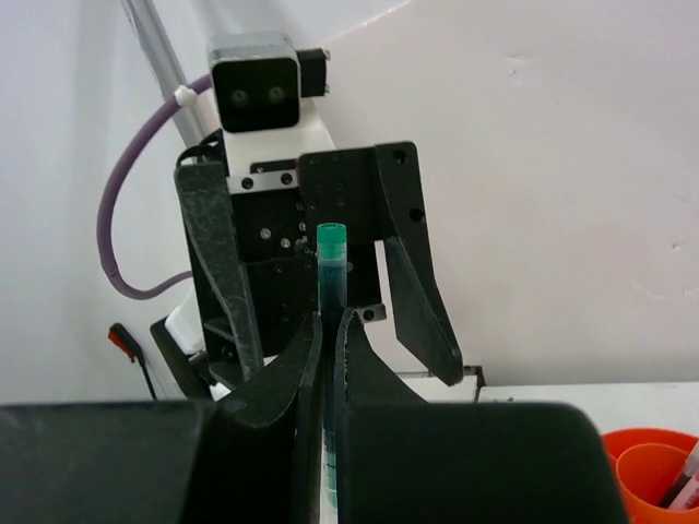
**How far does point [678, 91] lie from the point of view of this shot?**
~45.8 centimeters.

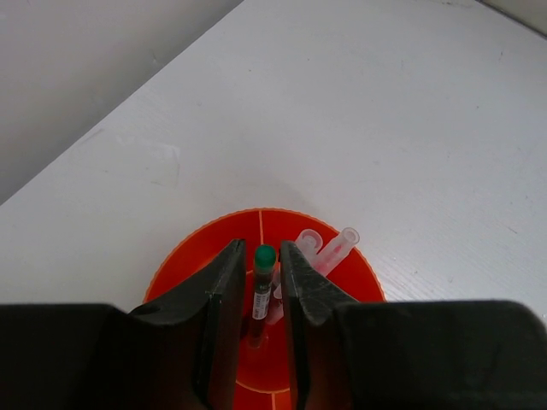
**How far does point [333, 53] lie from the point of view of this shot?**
~38.7 centimeters.

